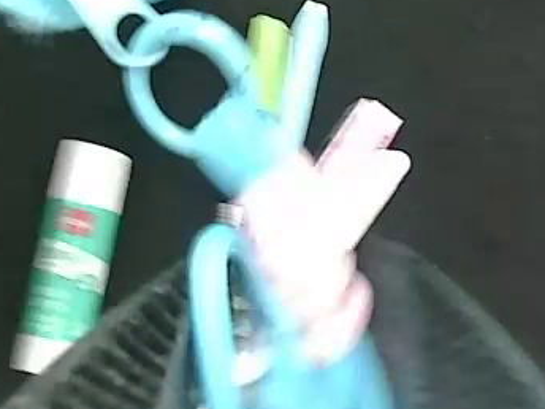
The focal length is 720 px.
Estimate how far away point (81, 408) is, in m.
0.093
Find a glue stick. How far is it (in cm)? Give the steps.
Location: (70, 249)
Edges: (36, 252), (110, 269)
Apparent size = √((110 − 36)² + (269 − 252)²) = 76 px
Actual size ≈ 2.8 cm
Depth = focal length × actual size / apparent size = 720 × 2.8 / 76 = 26.5 cm
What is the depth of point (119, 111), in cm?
28.4
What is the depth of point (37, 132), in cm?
27.3
